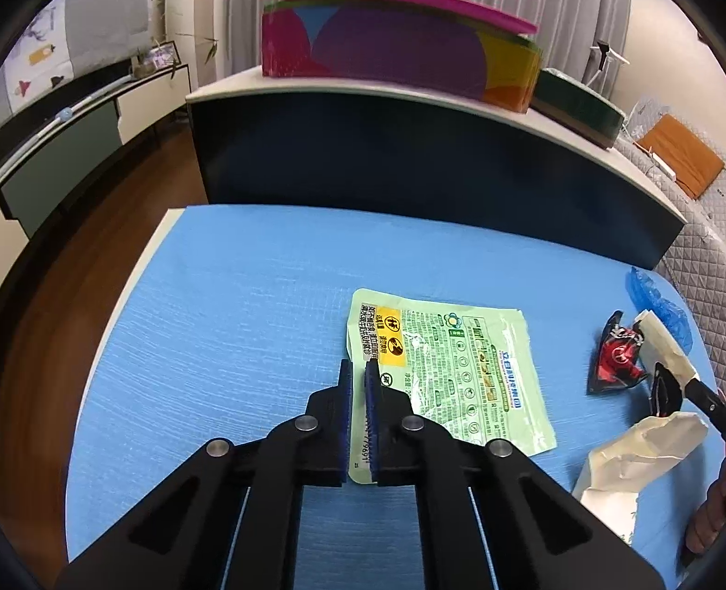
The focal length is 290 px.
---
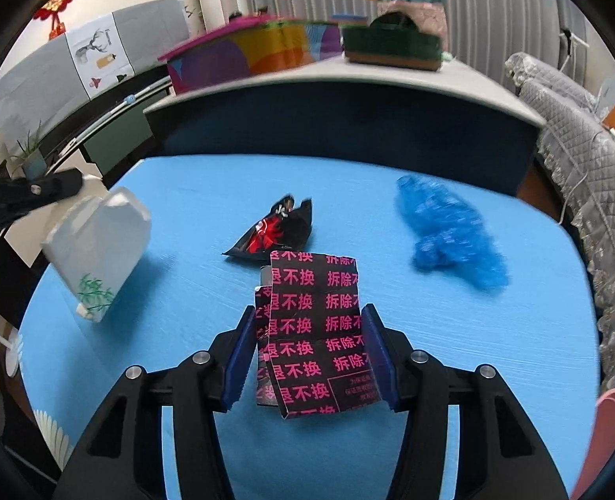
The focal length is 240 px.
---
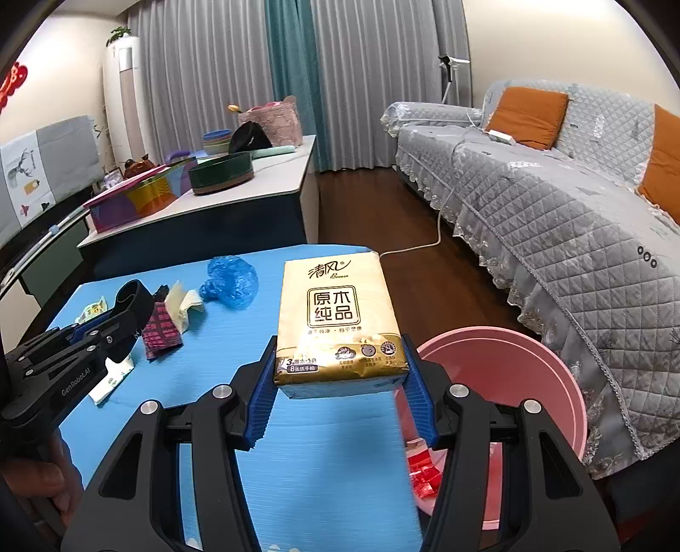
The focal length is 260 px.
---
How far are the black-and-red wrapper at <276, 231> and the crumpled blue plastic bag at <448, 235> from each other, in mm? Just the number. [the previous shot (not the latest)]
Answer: 122
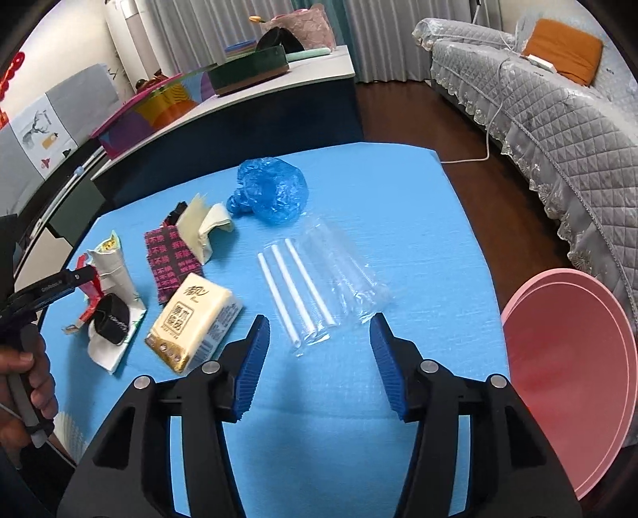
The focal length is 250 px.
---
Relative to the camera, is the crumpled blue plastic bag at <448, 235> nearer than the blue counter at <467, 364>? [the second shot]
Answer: No
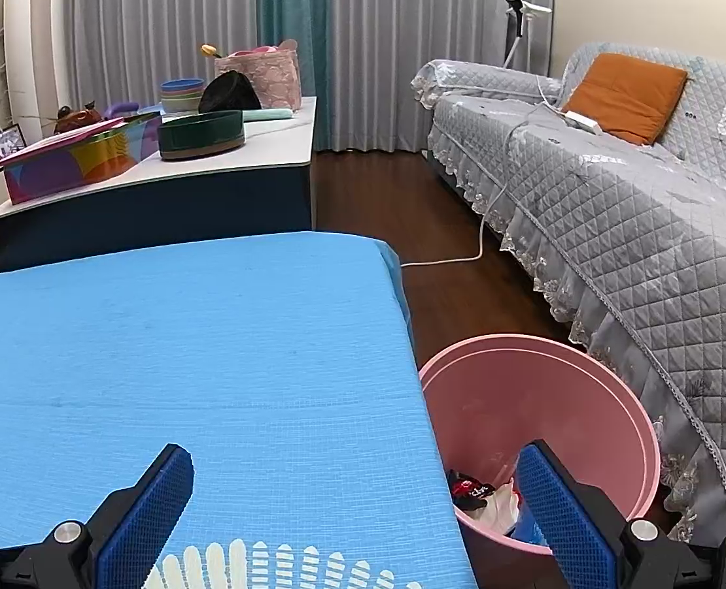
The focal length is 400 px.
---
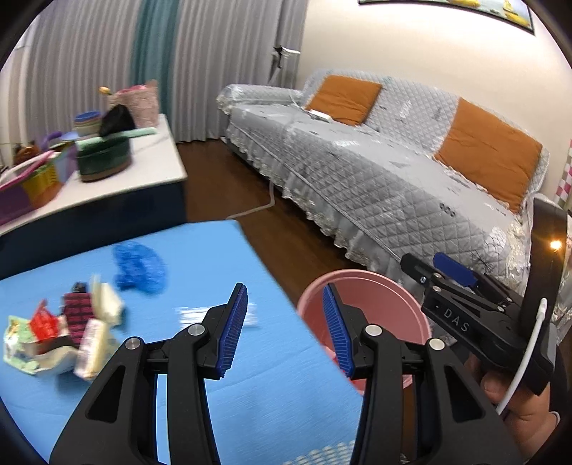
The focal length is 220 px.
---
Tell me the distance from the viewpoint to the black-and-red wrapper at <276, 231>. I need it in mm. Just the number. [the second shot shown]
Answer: 173
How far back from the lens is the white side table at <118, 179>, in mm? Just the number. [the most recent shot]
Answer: 324
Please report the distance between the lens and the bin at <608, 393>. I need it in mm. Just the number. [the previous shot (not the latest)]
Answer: 360
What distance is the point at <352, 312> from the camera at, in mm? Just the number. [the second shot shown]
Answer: 117
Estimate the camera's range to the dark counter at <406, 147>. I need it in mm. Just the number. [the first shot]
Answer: 194
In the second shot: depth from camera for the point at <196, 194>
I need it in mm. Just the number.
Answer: 262
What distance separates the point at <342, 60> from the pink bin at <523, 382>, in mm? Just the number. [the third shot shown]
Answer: 2306
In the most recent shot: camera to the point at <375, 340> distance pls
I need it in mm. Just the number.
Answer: 69
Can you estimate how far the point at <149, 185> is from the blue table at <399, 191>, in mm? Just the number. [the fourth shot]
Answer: 437
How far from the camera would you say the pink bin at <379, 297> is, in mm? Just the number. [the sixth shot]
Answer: 418
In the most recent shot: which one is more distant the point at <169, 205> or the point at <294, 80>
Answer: point at <294, 80>
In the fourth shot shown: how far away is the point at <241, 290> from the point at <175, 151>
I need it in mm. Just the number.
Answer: 291
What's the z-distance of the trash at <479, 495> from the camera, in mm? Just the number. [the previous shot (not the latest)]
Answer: 436
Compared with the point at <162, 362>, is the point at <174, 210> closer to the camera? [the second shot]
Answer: No
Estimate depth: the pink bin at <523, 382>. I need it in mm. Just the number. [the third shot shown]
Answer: 277
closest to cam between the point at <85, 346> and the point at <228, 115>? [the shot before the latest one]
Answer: point at <85, 346>
